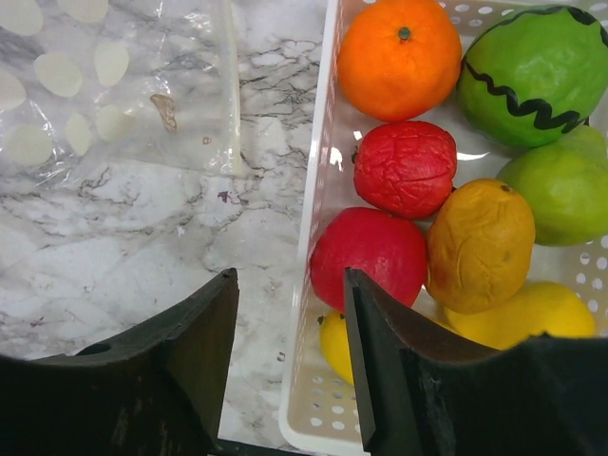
Planning a pinch grasp: is the glossy red fruit @ 406,161 narrower than the 14 cm finger gap?
Yes
